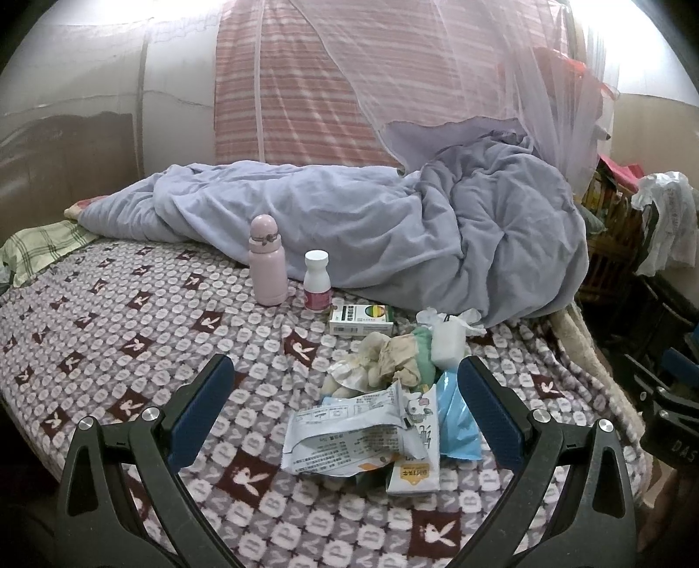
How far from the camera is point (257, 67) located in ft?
3.50

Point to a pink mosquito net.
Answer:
[437, 66]

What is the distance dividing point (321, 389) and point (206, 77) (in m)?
1.83

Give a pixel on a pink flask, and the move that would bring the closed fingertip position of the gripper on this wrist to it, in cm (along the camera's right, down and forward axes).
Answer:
(267,262), offset (-13.5, -7.5, 31.9)

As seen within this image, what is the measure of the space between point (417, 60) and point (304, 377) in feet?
1.86

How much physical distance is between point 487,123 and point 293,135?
118.3 centimetres

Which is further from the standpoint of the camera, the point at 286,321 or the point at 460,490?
the point at 286,321

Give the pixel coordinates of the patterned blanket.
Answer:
(109, 345)

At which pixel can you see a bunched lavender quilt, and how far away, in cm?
(393,236), 43.4 cm

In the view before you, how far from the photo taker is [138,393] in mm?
266

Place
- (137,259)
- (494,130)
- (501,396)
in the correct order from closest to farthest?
(501,396)
(494,130)
(137,259)

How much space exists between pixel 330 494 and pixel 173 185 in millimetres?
942

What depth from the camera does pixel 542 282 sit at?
362 millimetres

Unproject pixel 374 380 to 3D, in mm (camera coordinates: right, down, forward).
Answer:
(33, 107, 290)

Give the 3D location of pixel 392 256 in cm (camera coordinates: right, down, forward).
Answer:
(7.7, -4.8, 43.6)

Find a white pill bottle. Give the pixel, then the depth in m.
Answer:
(317, 282), 0.459 m

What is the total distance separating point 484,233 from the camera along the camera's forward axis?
40.8cm

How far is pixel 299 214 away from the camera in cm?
53.1

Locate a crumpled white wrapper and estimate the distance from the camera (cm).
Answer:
(350, 441), 21.3 cm

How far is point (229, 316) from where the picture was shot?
0.45 m

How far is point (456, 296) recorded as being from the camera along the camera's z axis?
410mm

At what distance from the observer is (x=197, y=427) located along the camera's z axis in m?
0.07

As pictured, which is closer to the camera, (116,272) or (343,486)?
(343,486)
